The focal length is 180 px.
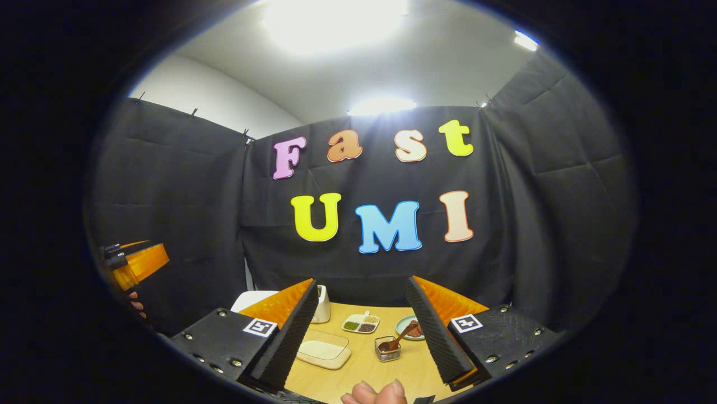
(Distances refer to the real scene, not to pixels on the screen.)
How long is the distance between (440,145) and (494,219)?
0.582 m

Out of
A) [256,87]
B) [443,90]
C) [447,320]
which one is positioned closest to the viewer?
[447,320]

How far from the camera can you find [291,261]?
3.520 feet

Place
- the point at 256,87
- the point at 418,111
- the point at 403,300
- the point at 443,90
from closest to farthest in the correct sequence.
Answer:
the point at 403,300 < the point at 418,111 < the point at 256,87 < the point at 443,90

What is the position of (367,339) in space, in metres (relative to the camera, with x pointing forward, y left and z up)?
(0.552, -0.034, -0.631)

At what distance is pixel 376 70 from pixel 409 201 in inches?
91.78

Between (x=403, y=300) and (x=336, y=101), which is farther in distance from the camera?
(x=336, y=101)

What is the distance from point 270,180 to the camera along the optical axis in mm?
1166

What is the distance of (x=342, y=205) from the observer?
1.042m

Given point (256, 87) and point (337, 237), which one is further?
point (256, 87)

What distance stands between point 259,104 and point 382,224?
274.9cm

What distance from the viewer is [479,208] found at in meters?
0.831

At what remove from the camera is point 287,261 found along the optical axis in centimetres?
107.6

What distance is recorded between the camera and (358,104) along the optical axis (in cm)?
274.4

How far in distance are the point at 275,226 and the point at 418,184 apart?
933mm

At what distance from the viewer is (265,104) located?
7.104 ft

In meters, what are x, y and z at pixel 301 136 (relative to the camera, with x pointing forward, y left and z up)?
(1.175, 0.420, 0.564)

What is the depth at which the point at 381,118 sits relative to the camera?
1081 mm

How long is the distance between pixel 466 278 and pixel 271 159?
154.7 cm

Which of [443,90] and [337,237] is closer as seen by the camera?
[337,237]

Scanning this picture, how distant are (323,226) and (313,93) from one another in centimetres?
257.7

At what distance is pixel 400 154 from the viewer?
1.005 m

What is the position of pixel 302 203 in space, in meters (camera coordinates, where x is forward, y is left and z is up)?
(1.092, 0.359, 0.014)
